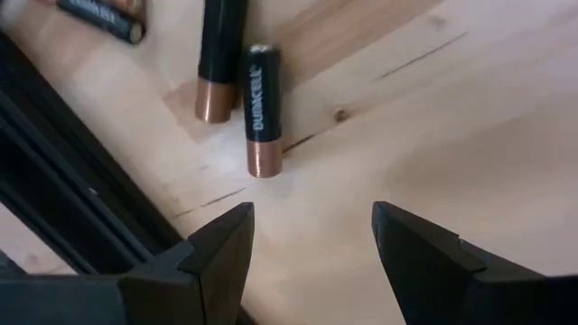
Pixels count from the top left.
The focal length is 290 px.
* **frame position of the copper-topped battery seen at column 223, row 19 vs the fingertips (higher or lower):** Higher.
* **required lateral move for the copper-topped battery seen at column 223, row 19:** Left.
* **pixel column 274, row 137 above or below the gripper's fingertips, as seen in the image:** Above.
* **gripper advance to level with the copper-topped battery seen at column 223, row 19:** 0.010 m.
